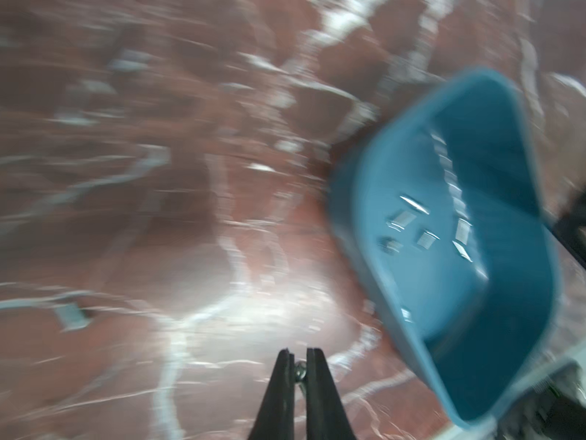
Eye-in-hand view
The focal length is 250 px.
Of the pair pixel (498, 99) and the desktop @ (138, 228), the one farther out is pixel (498, 99).
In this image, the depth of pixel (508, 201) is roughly 22.5cm.
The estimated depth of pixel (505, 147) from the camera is 20.3cm.
